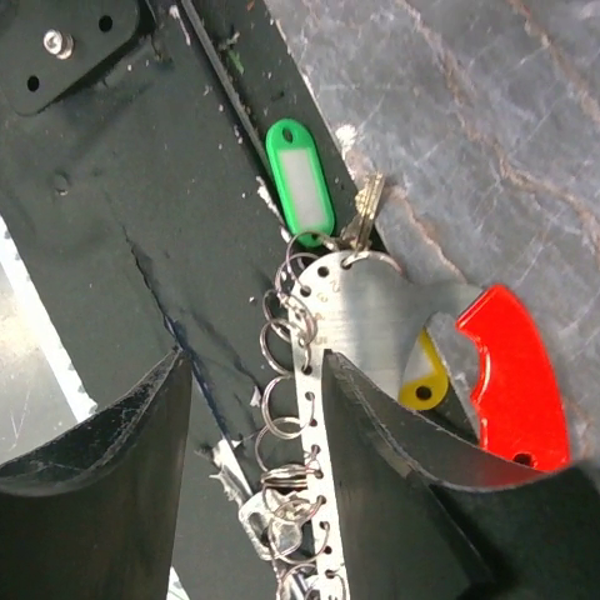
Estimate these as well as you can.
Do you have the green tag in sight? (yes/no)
yes
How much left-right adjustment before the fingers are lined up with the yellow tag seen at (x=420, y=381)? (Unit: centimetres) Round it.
right: 6 cm
